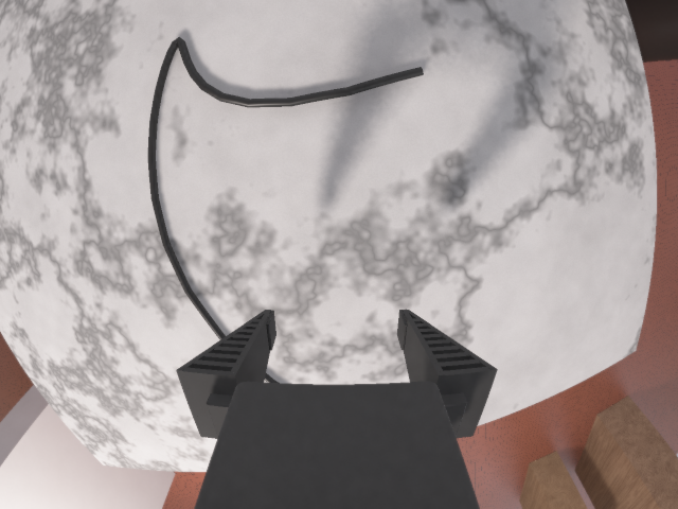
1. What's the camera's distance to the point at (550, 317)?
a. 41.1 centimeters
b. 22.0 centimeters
b. 22.0 centimeters
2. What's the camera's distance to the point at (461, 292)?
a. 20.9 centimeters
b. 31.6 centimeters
a. 20.9 centimeters
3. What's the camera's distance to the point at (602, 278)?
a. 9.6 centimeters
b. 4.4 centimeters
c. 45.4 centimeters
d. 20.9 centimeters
d. 20.9 centimeters
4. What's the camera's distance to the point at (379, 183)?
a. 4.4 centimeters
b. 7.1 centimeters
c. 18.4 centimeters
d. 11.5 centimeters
c. 18.4 centimeters
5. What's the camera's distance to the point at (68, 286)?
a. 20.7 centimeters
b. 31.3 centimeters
a. 20.7 centimeters
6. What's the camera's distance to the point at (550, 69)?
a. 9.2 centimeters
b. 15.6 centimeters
b. 15.6 centimeters
